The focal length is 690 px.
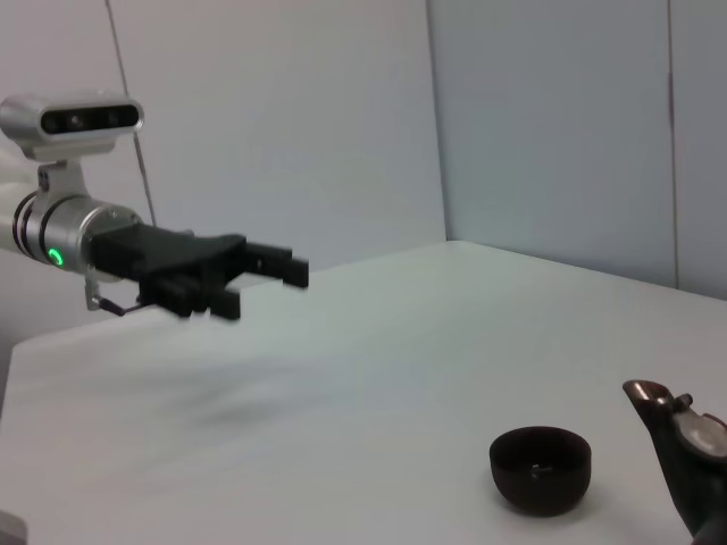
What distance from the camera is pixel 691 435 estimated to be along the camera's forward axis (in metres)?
0.241

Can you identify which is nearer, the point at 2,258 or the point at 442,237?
the point at 2,258

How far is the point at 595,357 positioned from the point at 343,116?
1.595 feet

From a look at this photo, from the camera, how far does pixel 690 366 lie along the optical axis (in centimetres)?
50.3

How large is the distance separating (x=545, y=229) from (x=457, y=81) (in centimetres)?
23.1

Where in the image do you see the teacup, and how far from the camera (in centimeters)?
(541,466), 36.3 centimeters

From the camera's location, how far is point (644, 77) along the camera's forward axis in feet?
2.152

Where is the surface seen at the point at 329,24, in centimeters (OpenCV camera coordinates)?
(-5.1, -30.8, 85.2)

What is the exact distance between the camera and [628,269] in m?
0.733

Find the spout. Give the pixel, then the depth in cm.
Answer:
[669, 419], 24.8 cm

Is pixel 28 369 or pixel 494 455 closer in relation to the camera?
pixel 494 455

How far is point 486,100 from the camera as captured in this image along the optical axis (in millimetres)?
856

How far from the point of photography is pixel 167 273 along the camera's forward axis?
1.437 ft

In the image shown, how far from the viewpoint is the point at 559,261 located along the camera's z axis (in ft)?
2.690

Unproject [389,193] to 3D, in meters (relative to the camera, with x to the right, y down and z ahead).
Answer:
(0.024, -0.110, 0.937)

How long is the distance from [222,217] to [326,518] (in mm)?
542

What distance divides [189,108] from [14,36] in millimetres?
188

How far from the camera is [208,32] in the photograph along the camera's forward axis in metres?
0.796

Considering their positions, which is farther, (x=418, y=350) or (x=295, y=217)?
(x=295, y=217)
